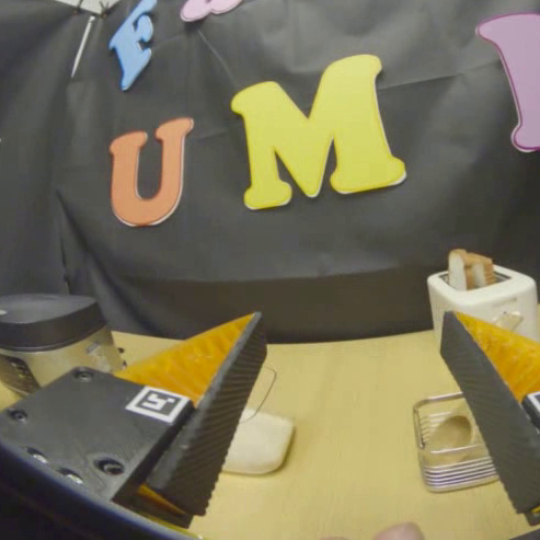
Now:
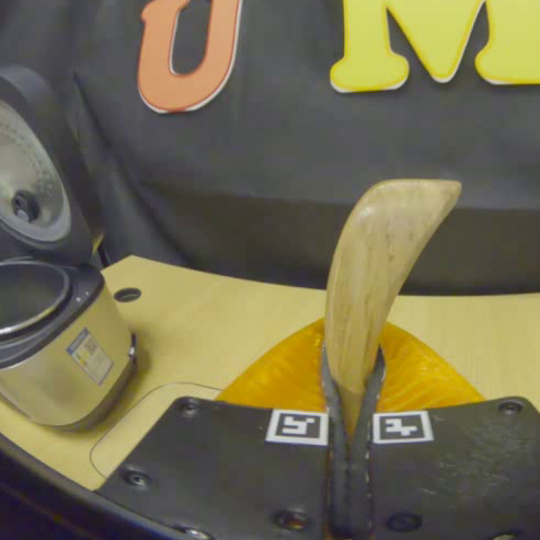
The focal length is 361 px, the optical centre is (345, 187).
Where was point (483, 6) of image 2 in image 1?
[332, 142]
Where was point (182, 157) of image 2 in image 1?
[148, 258]
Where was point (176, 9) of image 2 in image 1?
[137, 147]
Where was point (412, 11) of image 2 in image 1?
[289, 152]
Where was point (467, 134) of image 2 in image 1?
[331, 228]
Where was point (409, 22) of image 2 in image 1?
[288, 159]
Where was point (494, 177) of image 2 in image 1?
[352, 253]
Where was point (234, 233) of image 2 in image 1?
[190, 313]
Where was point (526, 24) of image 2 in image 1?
[359, 151]
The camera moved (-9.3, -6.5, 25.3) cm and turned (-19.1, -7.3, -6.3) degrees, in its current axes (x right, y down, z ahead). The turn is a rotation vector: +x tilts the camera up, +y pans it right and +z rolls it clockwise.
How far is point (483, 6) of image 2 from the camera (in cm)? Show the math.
In image 1: (332, 142)
Lens distortion: too large to triangulate
Depth ≈ 39.4 cm
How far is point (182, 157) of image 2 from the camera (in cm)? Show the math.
In image 1: (148, 258)
Lens distortion: too large to triangulate
Depth ≈ 64.9 cm
